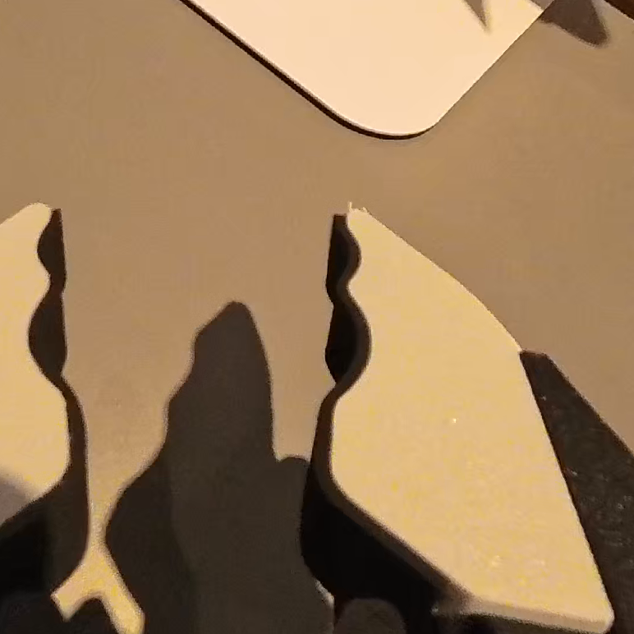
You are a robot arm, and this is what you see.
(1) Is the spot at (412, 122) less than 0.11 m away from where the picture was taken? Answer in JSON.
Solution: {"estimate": false}
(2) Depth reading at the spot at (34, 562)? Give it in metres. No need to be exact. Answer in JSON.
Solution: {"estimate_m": 0.07}
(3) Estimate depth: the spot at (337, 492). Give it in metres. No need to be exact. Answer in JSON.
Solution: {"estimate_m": 0.08}
